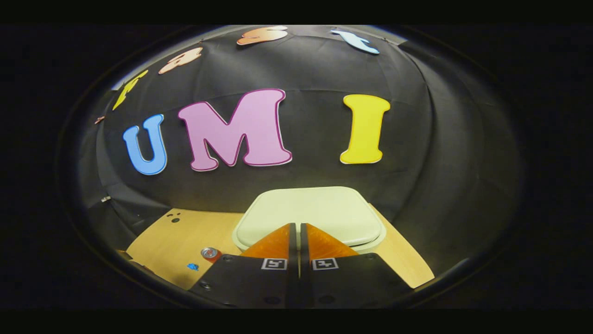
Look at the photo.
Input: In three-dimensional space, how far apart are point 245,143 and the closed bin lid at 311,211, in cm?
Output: About 31.3 cm.
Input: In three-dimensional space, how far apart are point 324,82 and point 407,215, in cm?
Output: About 79.6 cm.
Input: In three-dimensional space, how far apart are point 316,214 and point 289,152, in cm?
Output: About 27.5 cm.
